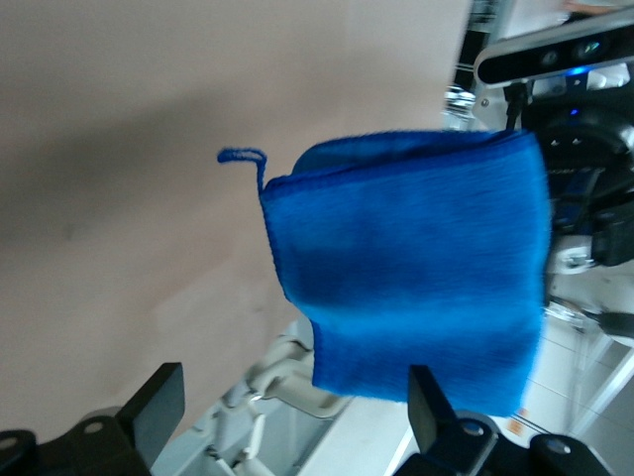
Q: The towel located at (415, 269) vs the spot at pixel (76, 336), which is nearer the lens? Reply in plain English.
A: Of the spot at pixel (76, 336) and the towel located at (415, 269), the one nearer the lens is the towel located at (415, 269).
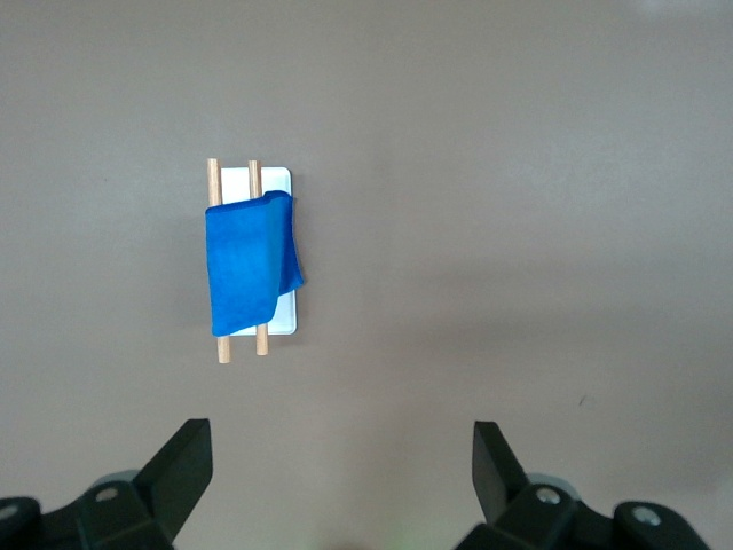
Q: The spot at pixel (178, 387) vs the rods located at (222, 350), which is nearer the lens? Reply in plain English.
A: Of the rods located at (222, 350) and the spot at pixel (178, 387), the one nearer the lens is the rods located at (222, 350).
